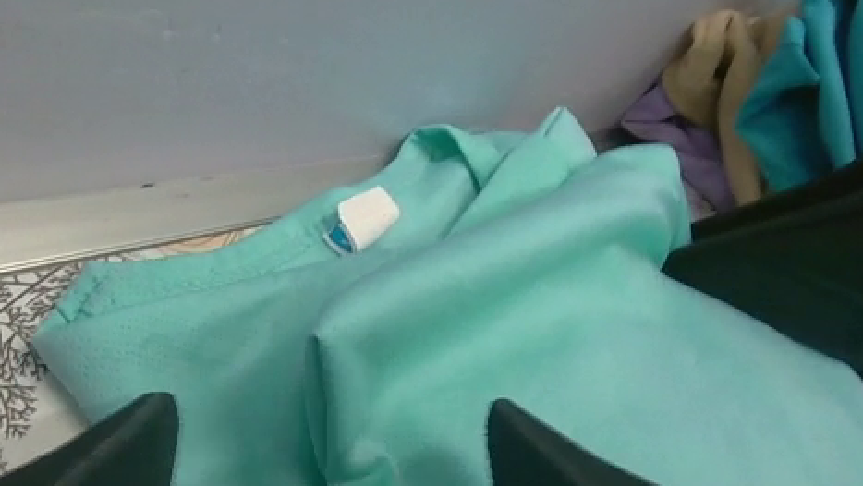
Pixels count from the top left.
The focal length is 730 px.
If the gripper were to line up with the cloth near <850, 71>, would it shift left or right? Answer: right
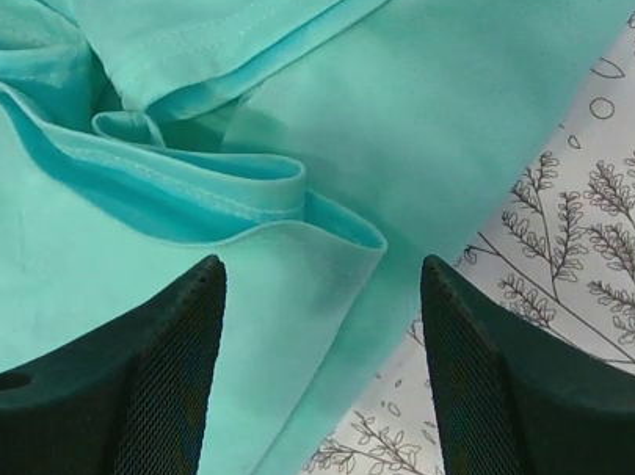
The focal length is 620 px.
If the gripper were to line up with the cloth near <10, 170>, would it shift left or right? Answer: left
